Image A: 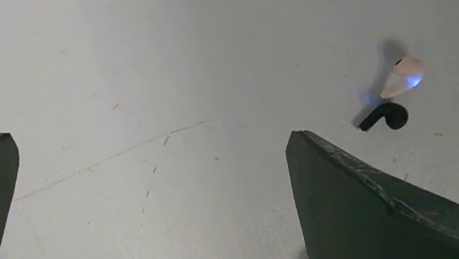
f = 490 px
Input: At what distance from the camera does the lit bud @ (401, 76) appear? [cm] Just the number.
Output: 33
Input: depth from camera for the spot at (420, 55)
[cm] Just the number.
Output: 34
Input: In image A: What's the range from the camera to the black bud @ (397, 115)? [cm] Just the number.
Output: 33
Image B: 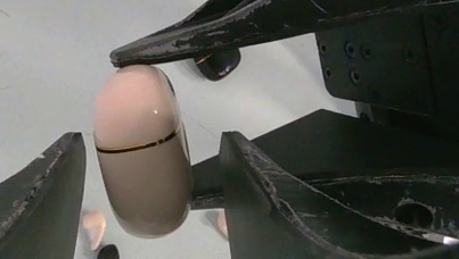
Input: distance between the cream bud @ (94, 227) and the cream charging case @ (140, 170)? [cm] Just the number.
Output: 31
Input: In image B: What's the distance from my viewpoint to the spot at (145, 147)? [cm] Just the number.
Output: 12
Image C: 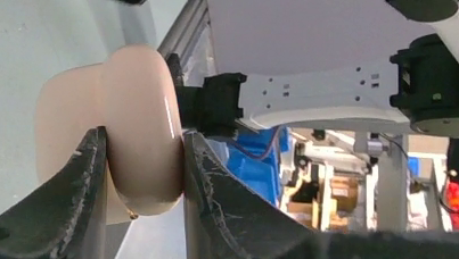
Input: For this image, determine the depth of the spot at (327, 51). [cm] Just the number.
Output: 96
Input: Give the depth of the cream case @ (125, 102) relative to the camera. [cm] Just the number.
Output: 14
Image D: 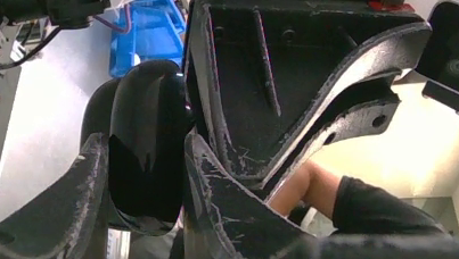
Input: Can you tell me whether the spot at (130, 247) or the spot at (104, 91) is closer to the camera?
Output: spot at (104, 91)
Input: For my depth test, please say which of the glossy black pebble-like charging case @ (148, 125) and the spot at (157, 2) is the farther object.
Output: spot at (157, 2)
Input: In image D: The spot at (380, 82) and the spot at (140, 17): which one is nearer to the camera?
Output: spot at (380, 82)
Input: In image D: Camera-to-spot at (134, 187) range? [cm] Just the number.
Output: 13
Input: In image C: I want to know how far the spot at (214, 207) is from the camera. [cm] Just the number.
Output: 9
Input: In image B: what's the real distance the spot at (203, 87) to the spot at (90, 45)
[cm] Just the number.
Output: 13
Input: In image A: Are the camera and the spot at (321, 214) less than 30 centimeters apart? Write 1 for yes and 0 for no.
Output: 1
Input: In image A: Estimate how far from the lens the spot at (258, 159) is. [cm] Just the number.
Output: 32
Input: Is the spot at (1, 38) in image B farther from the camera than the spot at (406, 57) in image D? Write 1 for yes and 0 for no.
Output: 1
